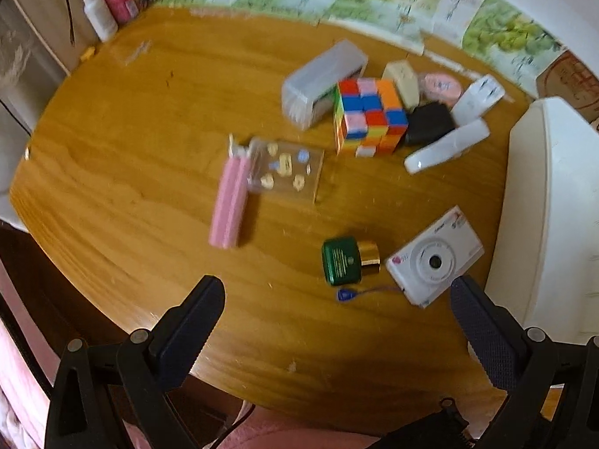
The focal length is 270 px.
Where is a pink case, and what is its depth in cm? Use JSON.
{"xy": [229, 202], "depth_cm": 22.1}
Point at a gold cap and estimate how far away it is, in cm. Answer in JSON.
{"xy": [369, 257], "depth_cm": 20.7}
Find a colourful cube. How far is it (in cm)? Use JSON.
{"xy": [369, 115], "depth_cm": 22.0}
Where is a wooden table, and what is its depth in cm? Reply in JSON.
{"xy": [128, 117], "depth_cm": 25.7}
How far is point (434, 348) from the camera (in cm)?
22.3
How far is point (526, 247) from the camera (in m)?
0.196
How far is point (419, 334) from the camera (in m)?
0.226
